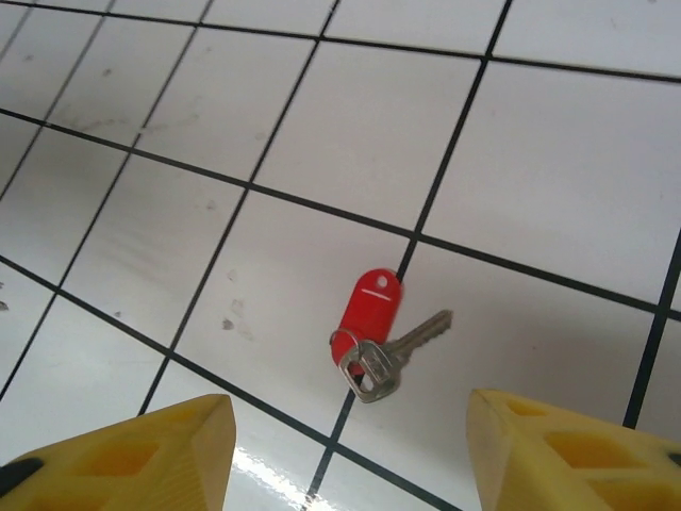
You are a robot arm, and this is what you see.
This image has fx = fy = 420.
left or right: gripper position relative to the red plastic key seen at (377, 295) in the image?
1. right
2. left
2. left
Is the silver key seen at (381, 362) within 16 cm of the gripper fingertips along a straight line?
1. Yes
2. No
1. Yes
